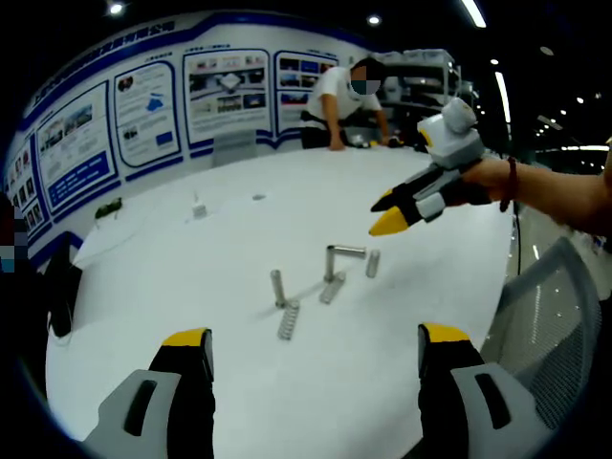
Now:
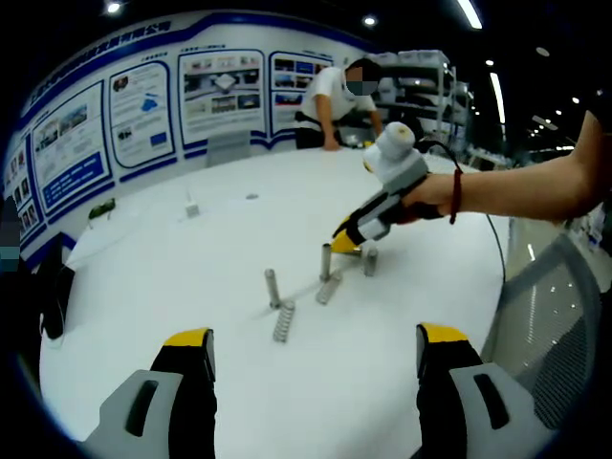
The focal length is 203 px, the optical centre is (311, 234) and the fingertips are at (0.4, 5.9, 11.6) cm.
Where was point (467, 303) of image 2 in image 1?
[469, 303]
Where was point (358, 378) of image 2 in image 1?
[360, 376]
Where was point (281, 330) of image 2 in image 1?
[286, 328]
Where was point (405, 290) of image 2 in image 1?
[408, 291]
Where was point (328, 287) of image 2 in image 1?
[332, 287]
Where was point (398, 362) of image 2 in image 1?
[399, 363]
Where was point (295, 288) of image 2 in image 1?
[300, 288]
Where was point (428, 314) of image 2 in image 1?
[430, 314]
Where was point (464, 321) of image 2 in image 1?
[465, 321]
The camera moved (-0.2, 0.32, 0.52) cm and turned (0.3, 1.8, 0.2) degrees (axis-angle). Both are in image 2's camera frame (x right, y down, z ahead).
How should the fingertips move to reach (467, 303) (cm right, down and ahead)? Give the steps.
Same point in image 1: (469, 303)
Lens distortion: too large to triangulate
Depth ≈ 22.1 cm
Right of the camera ≈ 23.0 cm
Down from the camera ≈ 10.2 cm
From the fingertips = (right, down, depth) - fingertips = (23.0, 10.2, 22.1) - (0.4, 5.9, 11.6) = (22.6, 4.3, 10.5) cm
Between the fingers? no
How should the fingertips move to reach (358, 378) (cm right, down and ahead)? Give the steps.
Same point in image 1: (360, 376)
Lens distortion: too large to triangulate
Depth ≈ 16.1 cm
Right of the camera ≈ 4.7 cm
Down from the camera ≈ 14.3 cm
From the fingertips = (right, down, depth) - fingertips = (4.7, 14.3, 16.1) - (0.4, 5.9, 11.6) = (4.3, 8.4, 4.5) cm
Between the fingers? no
